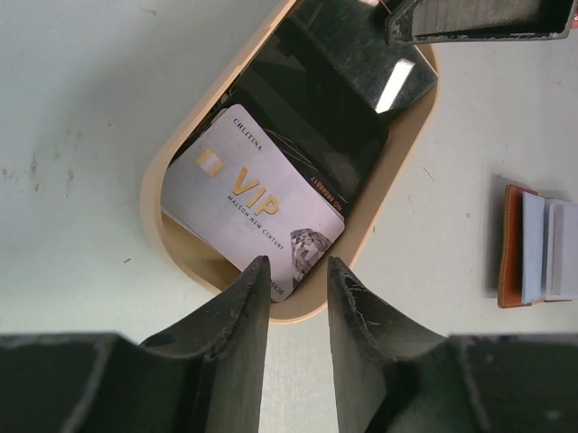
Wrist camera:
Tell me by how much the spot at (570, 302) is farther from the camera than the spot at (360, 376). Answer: 13.4 inches.
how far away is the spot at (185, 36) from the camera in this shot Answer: 7.6 inches.
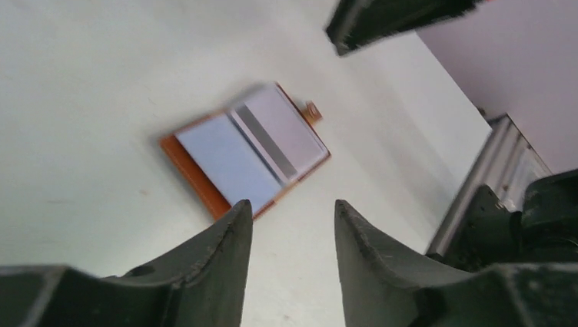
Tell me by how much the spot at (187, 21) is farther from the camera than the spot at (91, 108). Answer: 3.1 inches.
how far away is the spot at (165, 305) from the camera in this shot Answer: 2.1 inches.
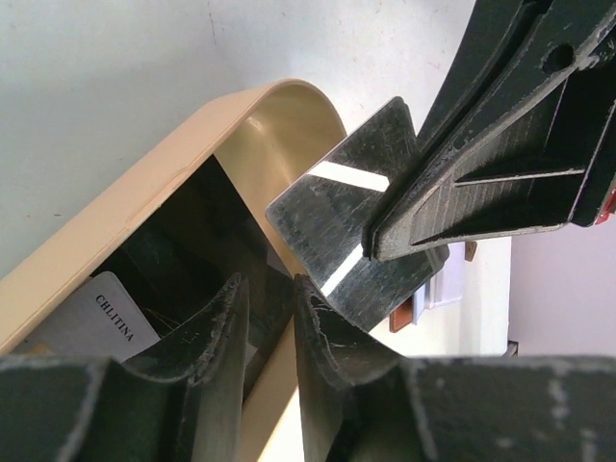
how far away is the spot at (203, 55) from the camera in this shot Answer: 6.8 inches.
